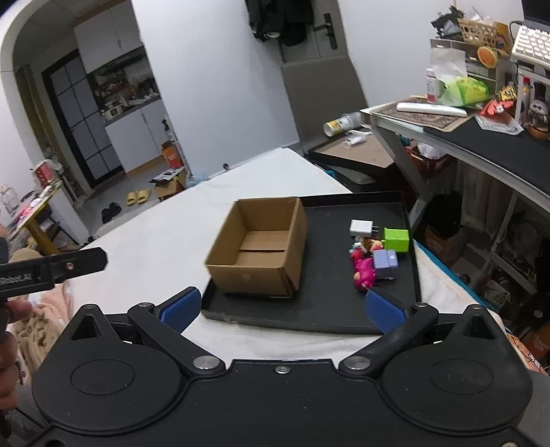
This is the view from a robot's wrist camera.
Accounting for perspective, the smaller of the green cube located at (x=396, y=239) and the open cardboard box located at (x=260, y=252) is the green cube.
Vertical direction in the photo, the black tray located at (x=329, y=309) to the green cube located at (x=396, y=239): up.
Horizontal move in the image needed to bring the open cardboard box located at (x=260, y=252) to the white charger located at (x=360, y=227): right.
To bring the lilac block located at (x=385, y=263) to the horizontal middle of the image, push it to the left.
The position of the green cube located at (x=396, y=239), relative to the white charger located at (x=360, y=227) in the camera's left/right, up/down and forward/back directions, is 2.0 inches right, 0.9 inches down and 3.4 inches back.
